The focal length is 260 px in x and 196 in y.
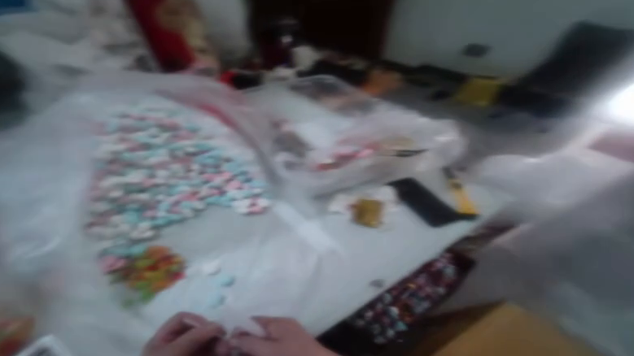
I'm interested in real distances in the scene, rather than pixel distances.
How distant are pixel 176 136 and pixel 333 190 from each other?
1.222 feet

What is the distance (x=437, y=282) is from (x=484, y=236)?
32.4 cm

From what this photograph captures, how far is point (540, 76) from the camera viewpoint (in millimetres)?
2348

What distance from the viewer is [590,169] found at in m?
2.186

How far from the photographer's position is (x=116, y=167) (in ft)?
1.605

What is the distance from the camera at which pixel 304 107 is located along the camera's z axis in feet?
2.929

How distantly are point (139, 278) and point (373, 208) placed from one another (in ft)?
1.502

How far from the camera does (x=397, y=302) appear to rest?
585 mm

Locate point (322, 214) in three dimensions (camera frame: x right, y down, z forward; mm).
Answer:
(10, 103, 533)

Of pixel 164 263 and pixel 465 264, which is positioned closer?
pixel 164 263

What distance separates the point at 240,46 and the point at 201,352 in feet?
5.448

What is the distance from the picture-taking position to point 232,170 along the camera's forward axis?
22.52 inches

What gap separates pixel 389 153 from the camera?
0.513 meters

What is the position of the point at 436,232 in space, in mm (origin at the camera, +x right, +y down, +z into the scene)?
(241, 150, 528)

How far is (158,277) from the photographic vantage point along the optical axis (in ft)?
1.263

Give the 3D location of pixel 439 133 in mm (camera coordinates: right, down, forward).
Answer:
(261, -120, 609)

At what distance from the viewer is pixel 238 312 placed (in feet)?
1.153

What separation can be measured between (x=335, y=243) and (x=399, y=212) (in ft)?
0.553

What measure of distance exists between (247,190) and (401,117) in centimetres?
41.0
